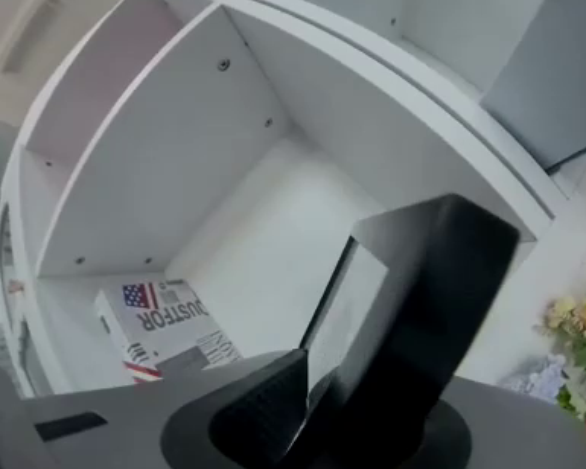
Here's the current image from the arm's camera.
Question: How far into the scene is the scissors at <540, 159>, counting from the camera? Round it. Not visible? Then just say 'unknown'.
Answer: unknown

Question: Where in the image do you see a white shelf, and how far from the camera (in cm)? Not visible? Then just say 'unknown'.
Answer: <254, 195>, 40 centimeters

